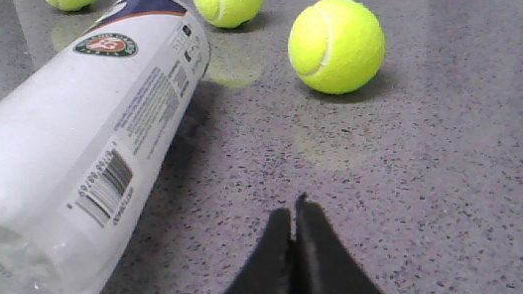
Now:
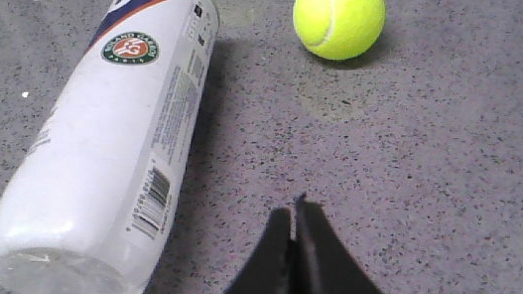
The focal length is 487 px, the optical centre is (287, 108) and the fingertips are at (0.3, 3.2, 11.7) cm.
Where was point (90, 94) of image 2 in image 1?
[52, 77]
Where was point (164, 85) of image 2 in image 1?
[138, 79]
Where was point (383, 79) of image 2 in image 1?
[386, 111]
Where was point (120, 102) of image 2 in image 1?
[85, 84]
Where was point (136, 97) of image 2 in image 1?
[104, 82]
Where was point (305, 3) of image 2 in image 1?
[300, 28]
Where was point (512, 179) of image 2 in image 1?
out of view
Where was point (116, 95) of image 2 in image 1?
[81, 78]
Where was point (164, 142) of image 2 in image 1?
[130, 130]
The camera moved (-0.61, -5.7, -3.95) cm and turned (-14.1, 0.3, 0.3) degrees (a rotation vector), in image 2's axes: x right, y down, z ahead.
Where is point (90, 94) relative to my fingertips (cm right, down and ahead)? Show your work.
Match in image 1: (52, 77)
Lens distortion: small
Corrected for the turn = (52, 77) rotated by (14.1, -0.3, -0.3) degrees = (37, -47)
Shift in y = -47 - 94 = -141 px
Pixels from centre = -47 - 108 = -155 px
Depth = (focal length × move down - pixels from centre × move ahead) / shift = (487 × (-5.7) - (-155) × (-3.95)) / (-141) = (-2775.9 - 612.25) / (-141) = -3388.15 / (-141) = 24.0 cm
Right of the camera = (x - centre x) × depth / focal length = (90 - 287) × 24.0 / 487 = -9.7 cm
Down from the camera = (y - centre y) × depth / focal length = (94 - 108) × 24.0 / 487 = -0.7 cm
Offset = (right, down, depth) - fingertips = (-9.7, -0.7, 24.0) - (0.3, 3.2, 11.7) = (-10.0, -3.9, 12.3) cm
Would the fingertips close on that exact spot? no
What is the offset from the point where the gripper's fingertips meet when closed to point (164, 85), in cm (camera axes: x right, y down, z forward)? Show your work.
Match in image 1: (138, 79)
Lens distortion: small
Corrected for the turn = (138, 79) rotated by (14.1, -0.3, -0.3) degrees = (128, -45)
Shift in y = -45 - 85 = -130 px
Pixels from centre = -45 - 108 = -153 px
Depth = (focal length × move down - pixels from centre × move ahead) / shift = (487 × (-5.7) - (-153) × (-3.95)) / (-130) = (-2775.9 - 604.35) / (-130) = -3380.25 / (-130) = 26.0 cm
Right of the camera = (x - centre x) × depth / focal length = (164 - 287) × 26.0 / 487 = -6.6 cm
Down from the camera = (y - centre y) × depth / focal length = (85 - 108) × 26.0 / 487 = -1.2 cm
Offset = (right, down, depth) - fingertips = (-6.6, -1.2, 26.0) - (0.3, 3.2, 11.7) = (-6.9, -4.4, 14.3) cm
Would the fingertips close on that exact spot? no
